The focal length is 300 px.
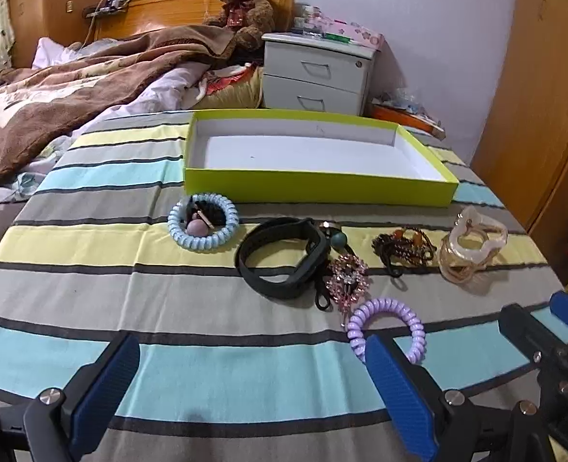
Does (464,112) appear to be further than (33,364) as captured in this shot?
Yes

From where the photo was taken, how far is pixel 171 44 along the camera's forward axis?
3.123 ft

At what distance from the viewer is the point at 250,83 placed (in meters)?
1.03

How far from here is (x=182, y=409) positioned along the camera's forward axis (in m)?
0.12

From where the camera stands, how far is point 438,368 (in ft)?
0.51

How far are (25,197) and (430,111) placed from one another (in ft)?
5.23

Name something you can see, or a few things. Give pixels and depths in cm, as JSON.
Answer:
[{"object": "striped bench", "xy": [207, 373], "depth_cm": 13.9}, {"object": "purple coil", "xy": [386, 322], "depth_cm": 17.9}]

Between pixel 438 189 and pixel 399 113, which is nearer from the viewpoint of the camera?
pixel 438 189

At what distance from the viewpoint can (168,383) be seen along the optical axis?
0.429 feet

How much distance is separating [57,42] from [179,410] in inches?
88.66

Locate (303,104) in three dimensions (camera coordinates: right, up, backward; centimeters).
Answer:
(8.2, 48.1, -106.5)

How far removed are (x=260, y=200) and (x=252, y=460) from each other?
0.642ft

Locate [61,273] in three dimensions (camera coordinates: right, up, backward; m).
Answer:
(-0.159, -0.028, -0.169)

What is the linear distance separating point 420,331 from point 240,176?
0.17 metres

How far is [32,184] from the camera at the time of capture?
1.222 ft

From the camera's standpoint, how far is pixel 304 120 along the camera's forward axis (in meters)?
0.36

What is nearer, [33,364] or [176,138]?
[33,364]

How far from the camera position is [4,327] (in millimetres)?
125
